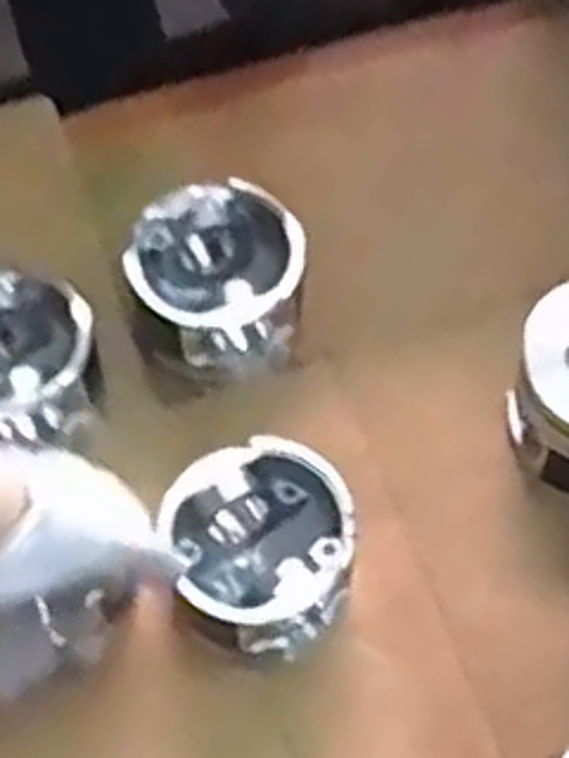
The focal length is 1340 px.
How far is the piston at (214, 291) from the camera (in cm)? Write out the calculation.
Opposite edges: (213, 182), (213, 381)
Actual span ≈ 13.5 cm
Span in pixels = 381 - 182 = 199 px
Distance from the camera = focal length × actual span / span in pixels = 1340 × 13.5 / 199 = 90.9 cm
